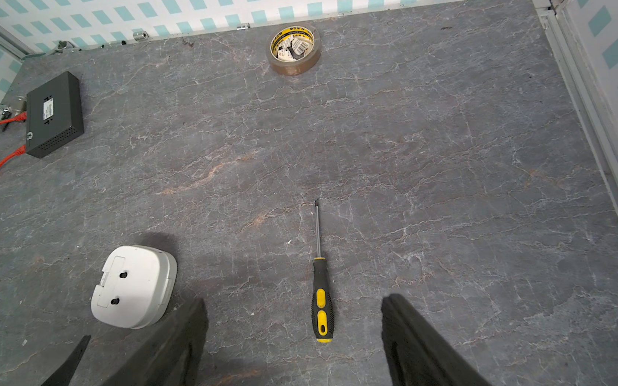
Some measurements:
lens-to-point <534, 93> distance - 38.4 centimeters
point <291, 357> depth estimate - 31.0 centimeters
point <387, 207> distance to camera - 35.4 centimeters
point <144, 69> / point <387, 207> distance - 55.3 centimeters
